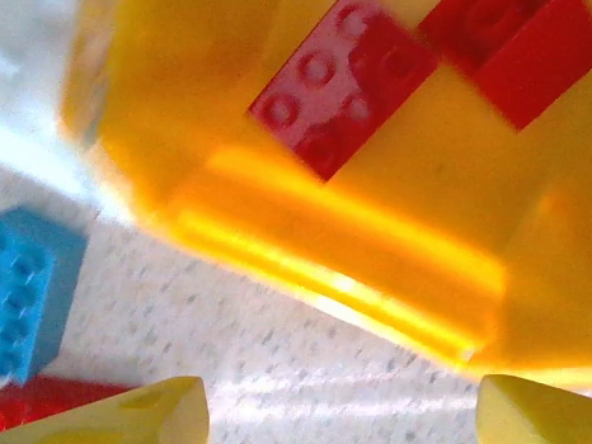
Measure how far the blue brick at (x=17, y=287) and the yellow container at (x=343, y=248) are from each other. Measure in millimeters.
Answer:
128 mm
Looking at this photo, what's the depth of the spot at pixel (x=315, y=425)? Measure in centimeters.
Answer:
20.3 cm
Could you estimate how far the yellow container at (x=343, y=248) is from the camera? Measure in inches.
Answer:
5.6 in
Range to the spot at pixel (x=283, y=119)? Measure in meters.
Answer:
0.137 m
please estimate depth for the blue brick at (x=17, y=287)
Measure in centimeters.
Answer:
19.2 cm
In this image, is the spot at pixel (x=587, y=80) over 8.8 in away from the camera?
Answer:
no
